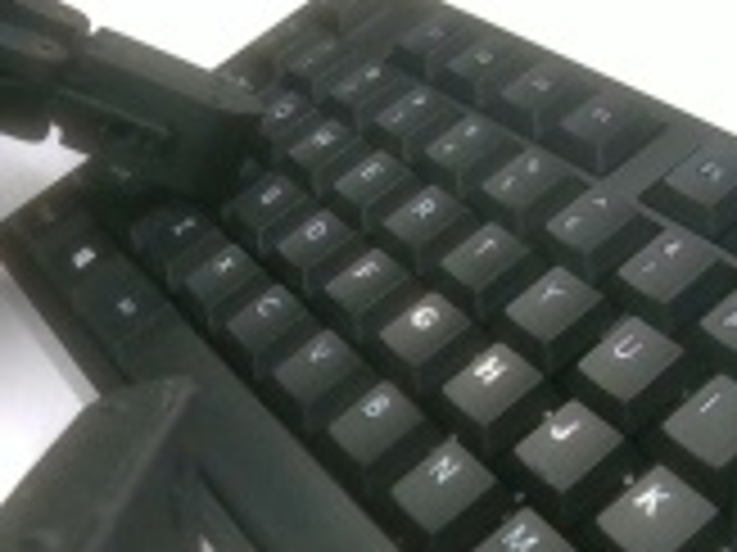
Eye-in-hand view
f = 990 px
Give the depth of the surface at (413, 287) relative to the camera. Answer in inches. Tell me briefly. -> Looks like 7.6 in.
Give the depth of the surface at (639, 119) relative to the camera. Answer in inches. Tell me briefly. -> Looks like 8.0 in.
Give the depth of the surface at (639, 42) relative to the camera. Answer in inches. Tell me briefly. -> Looks like 10.2 in.
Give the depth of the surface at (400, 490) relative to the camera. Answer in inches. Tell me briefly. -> Looks like 6.3 in.
